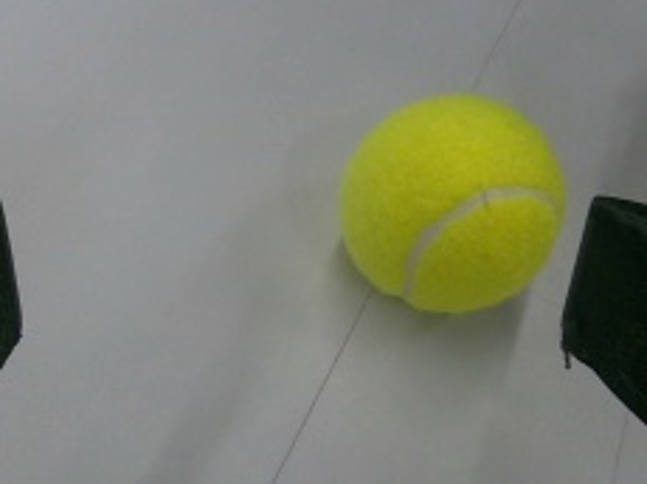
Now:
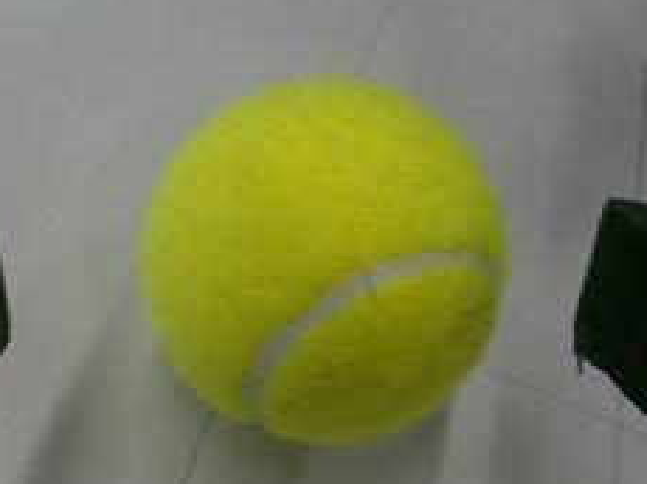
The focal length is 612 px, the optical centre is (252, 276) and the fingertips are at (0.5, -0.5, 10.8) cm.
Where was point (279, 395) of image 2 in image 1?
[427, 261]
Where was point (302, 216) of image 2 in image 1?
[450, 161]
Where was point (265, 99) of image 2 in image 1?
[428, 103]
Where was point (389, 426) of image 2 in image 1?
[487, 292]
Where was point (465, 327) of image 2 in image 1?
[536, 233]
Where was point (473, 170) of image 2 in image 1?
[547, 149]
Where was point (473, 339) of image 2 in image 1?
[541, 242]
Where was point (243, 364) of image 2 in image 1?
[409, 243]
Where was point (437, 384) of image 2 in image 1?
[519, 263]
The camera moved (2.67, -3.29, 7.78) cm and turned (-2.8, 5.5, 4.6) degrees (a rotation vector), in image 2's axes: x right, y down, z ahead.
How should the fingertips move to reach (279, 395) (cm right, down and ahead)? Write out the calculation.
In image 1: (427, 261)
Lens distortion: small
Corrected for the turn = (427, 261) rotated by (2.8, -5.5, -4.6) degrees = (363, 220)
Parallax in y = 220 − 395 = -175 px
Pixels from centre = 220 − 276 = -56 px
Depth = (focal length × move down − pixels from centre × move ahead) / parallax = (612 × (-3.29) − (-56) × 7.78) / (-175) = (-2013.48 − (-435.68)) / (-175) = -1577.8 / (-175) = 9.0 cm
Right of the camera = (x − centre x) × depth / focal length = (279 − 252) × 9.0 / 612 = 0.4 cm
Down from the camera = (y − centre y) × depth / focal length = (395 − 276) × 9.0 / 612 = 1.8 cm
Offset = (right, down, depth) − fingertips = (0.4, 1.8, 9.0) − (0.5, -0.5, 10.8) = (-0.1, 2.3, -1.8) cm
Between the fingers? maybe
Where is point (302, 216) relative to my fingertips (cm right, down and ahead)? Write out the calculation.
In image 1: (450, 161)
Lens distortion: small
Corrected for the turn = (450, 161) rotated by (2.8, -5.5, -4.6) degrees = (378, 120)
Parallax in y = 120 − 216 = -96 px
Pixels from centre = 120 − 276 = -156 px
Depth = (focal length × move down − pixels from centre × move ahead) / parallax = (612 × (-3.29) − (-156) × 7.78) / (-96) = (-2013.48 − (-1213.68)) / (-96) = -799.8 / (-96) = 8.3 cm
Right of the camera = (x − centre x) × depth / focal length = (302 − 252) × 8.3 / 612 = 0.7 cm
Down from the camera = (y − centre y) × depth / focal length = (216 − 276) × 8.3 / 612 = -0.8 cm
Offset = (right, down, depth) − fingertips = (0.7, -0.8, 8.3) − (0.5, -0.5, 10.8) = (0.2, -0.3, -2.5) cm
Between the fingers? maybe
